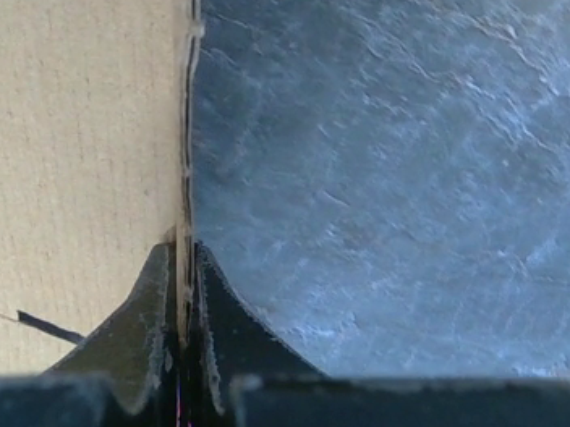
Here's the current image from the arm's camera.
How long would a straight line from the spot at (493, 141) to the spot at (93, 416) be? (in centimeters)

21.4 centimeters

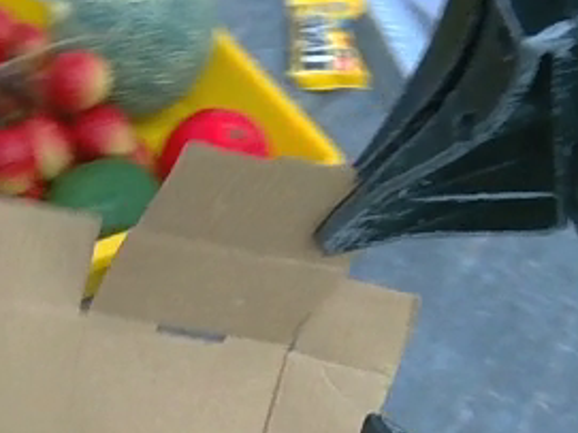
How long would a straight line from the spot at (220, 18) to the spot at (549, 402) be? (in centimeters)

42.6 centimeters

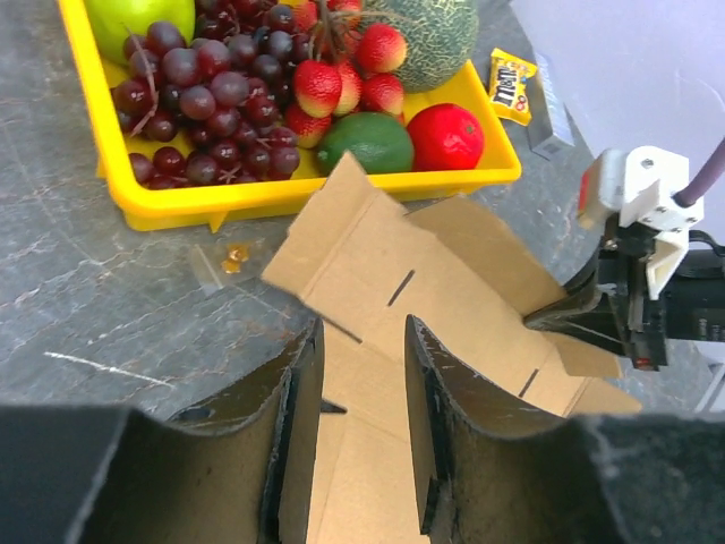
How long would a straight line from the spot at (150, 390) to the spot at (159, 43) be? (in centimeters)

20.6 centimeters

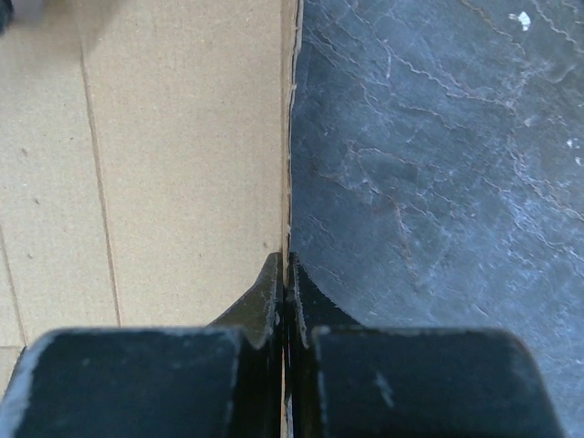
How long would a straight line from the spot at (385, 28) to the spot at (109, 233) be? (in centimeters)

16.1 centimeters

